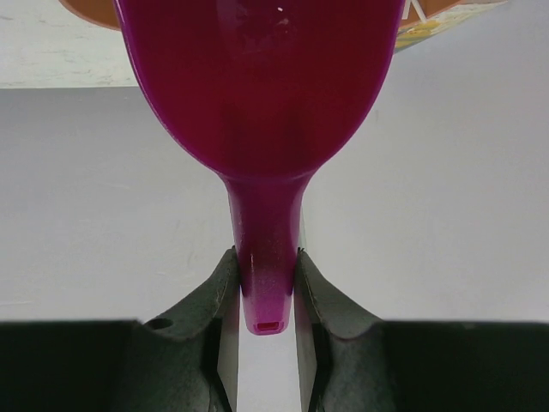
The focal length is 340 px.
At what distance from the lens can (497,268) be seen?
1.194 ft

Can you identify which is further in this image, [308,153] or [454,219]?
[454,219]

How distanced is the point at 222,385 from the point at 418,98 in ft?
1.378

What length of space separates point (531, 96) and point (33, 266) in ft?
2.044

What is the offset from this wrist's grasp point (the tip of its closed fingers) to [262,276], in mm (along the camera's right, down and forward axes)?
(-2, 5, -25)

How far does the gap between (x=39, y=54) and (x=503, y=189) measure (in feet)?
1.514

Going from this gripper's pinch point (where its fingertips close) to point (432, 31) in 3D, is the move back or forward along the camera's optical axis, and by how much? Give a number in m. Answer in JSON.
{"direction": "forward", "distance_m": 0.141}

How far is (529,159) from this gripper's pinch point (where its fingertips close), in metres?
0.311

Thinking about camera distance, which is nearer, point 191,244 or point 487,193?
point 487,193

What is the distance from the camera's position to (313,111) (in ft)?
0.286

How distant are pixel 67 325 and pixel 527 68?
404 millimetres

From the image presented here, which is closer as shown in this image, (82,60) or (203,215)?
(82,60)

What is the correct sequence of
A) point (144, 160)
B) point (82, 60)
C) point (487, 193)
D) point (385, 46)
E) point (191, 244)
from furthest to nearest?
1. point (191, 244)
2. point (144, 160)
3. point (487, 193)
4. point (82, 60)
5. point (385, 46)

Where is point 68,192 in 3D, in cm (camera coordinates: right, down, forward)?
(-29.2, -2.0, 47.4)

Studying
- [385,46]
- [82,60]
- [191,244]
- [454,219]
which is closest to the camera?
[385,46]

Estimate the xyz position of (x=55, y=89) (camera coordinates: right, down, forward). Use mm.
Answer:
(-297, -160, 453)

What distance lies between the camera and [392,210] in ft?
1.548

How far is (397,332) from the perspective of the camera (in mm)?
36

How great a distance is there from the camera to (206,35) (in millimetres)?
77

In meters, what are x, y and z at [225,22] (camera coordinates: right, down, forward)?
(-0.011, -0.042, 0.077)

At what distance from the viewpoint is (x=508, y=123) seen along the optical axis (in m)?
0.331

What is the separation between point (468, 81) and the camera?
1.167 feet

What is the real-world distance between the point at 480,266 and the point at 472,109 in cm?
17.6

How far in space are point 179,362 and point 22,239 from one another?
51.9 cm

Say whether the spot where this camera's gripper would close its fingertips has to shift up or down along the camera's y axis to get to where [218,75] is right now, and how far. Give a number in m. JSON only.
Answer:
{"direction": "up", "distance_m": 0.053}

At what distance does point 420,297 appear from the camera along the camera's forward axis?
45.6 cm

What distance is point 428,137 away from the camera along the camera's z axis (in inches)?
16.03
